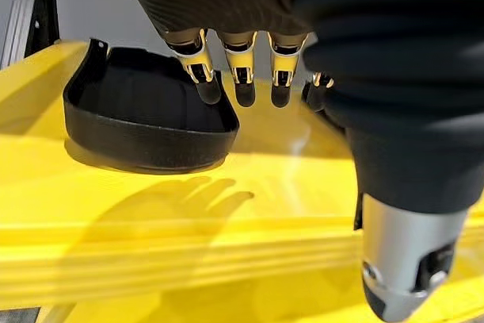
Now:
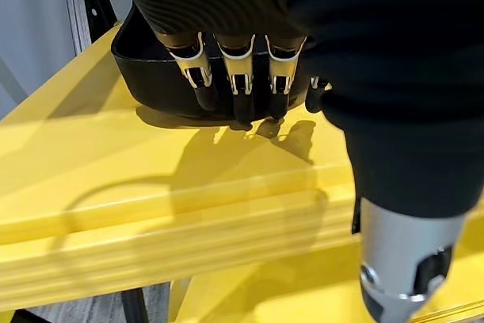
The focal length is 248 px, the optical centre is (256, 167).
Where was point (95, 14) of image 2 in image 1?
[37, 27]
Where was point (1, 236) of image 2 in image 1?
out of view
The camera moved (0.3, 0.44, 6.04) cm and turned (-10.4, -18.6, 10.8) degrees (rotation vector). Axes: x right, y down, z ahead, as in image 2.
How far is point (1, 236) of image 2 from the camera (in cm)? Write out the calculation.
In image 1: out of view, so can't triangulate
Depth by eye ~ 12.1 cm
